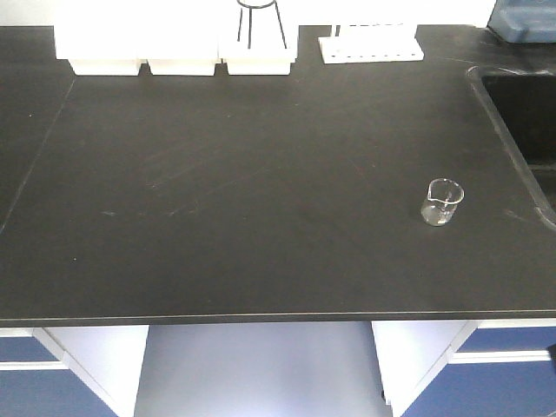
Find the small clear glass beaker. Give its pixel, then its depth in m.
(434, 214), 0.664 m
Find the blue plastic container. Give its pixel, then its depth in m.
(514, 21), 0.958 m
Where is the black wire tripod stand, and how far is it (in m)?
(249, 17), 1.004 m
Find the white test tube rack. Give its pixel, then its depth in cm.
(357, 42), 93.9 cm
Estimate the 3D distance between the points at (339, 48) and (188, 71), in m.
0.335
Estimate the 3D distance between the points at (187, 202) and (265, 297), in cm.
20.8
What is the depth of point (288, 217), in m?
0.662
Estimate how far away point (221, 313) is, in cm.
55.9
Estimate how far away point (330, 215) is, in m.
0.656
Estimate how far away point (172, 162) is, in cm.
73.9
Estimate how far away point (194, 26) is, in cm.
97.7
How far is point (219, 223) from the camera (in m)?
0.653
